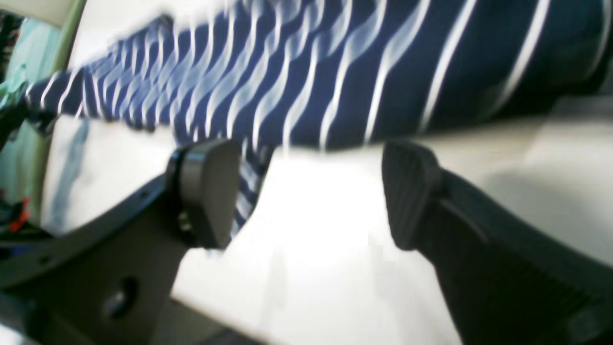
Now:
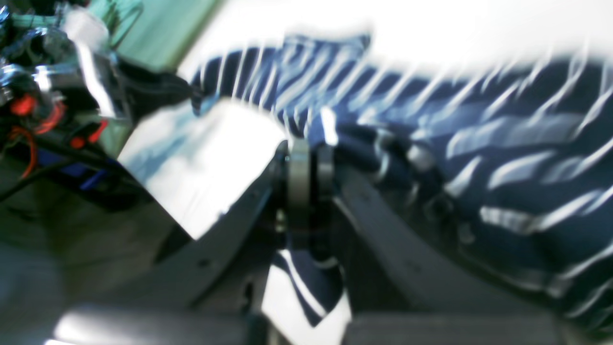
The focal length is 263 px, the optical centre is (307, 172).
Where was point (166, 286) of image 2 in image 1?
on the gripper
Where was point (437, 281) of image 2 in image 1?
on the gripper
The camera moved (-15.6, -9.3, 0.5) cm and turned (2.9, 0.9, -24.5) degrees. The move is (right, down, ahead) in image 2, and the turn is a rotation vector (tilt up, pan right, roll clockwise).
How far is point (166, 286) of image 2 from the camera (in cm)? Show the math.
Same point in image 1: it moves with the camera, so can't triangulate
Depth by eye ≈ 5.1 cm
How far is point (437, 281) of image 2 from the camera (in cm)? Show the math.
Same point in image 1: it moves with the camera, so can't triangulate
Depth by eye ≈ 5.2 cm
